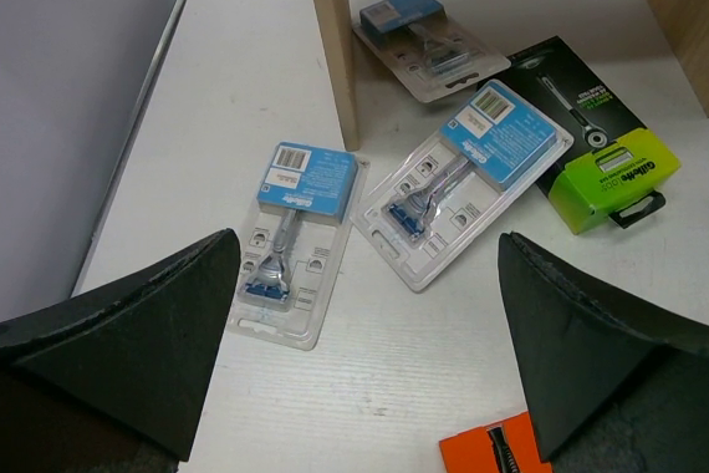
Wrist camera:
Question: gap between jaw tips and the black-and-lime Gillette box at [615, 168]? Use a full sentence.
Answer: The gap between the jaw tips and the black-and-lime Gillette box is about 347 millimeters.

